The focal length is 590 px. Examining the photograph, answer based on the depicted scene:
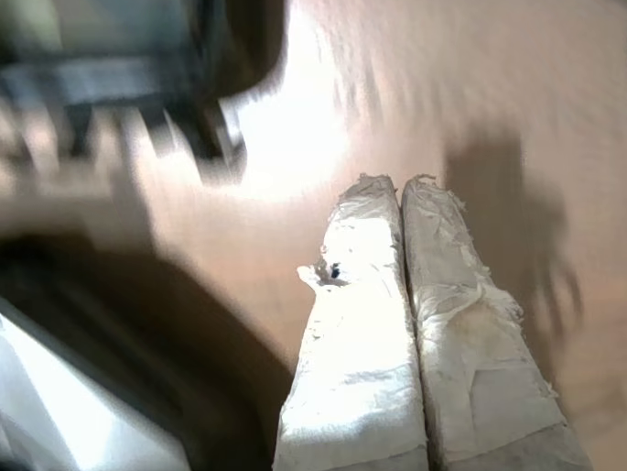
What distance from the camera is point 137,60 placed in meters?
0.420

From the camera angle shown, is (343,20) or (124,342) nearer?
(124,342)

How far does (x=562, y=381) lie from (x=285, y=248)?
33.3 cm

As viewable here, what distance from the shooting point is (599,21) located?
544mm

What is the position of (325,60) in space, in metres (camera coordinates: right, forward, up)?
(0.012, 0.570, 0.169)

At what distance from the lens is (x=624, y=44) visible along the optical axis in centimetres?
54.6

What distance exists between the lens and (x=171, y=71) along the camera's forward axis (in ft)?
1.391

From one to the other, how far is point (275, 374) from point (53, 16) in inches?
15.82

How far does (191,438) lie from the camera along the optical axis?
406mm

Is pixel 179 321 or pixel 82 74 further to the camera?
pixel 179 321

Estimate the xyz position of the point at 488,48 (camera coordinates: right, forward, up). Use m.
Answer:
(0.168, 0.556, 0.179)

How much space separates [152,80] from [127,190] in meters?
0.206

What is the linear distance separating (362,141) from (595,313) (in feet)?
1.002

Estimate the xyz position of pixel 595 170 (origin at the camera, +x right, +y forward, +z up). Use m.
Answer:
(0.282, 0.574, 0.064)

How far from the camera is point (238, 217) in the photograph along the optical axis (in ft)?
1.994

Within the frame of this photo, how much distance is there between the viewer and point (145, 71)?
0.427 m

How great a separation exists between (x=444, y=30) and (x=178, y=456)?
433mm

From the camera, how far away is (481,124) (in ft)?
1.875

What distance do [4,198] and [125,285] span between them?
0.491 ft

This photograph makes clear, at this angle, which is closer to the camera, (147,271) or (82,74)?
(82,74)

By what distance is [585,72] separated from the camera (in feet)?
1.819
